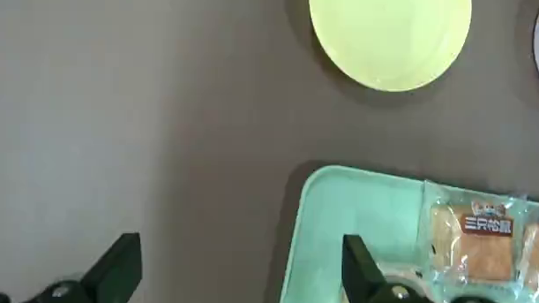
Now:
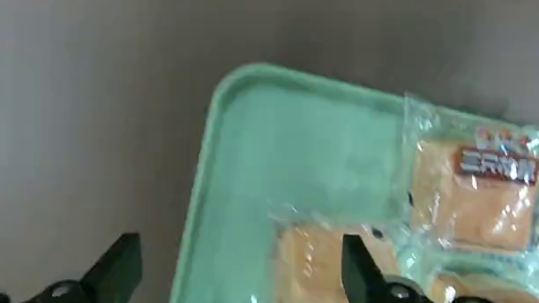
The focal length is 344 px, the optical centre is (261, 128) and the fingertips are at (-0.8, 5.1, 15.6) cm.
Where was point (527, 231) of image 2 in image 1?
[510, 267]
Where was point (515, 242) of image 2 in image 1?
[504, 275]
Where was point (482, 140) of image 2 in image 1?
[476, 209]
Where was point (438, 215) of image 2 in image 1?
[454, 260]
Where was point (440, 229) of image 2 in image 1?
[456, 269]
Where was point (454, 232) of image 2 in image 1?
[465, 271]
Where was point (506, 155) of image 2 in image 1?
[492, 218]
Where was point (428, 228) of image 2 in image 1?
[448, 269]
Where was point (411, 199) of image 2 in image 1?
[434, 249]
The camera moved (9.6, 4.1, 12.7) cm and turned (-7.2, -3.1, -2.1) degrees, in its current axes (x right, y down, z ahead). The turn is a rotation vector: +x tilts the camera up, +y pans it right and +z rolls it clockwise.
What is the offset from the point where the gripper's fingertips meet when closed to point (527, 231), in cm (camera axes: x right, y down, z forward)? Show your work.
In image 1: (510, 267)
Lens distortion: small
With the camera's turn undone = (510, 267) rotated by (7.2, 3.1, 2.1) degrees = (523, 233)
Shift in x = 523 − 527 = -4 px, too small to triangulate
Depth by eye ≈ 23.3 cm
Right of the camera ≈ 18.2 cm
Down from the camera ≈ 7.0 cm
Offset = (right, down, depth) − fingertips = (18.2, 7.0, 23.3) − (-0.8, 5.1, 15.6) = (19.0, 1.9, 7.7) cm
Between the fingers? no
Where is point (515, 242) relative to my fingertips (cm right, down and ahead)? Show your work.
In image 1: (504, 275)
Lens distortion: small
With the camera's turn undone = (504, 275) rotated by (7.2, 3.1, 2.1) degrees = (516, 240)
Shift in y = 240 − 242 = -2 px, too small to triangulate
Depth by eye ≈ 23.2 cm
Right of the camera ≈ 17.4 cm
Down from the camera ≈ 7.8 cm
Offset = (right, down, depth) − fingertips = (17.4, 7.8, 23.2) − (-0.8, 5.1, 15.6) = (18.2, 2.7, 7.6) cm
Between the fingers? no
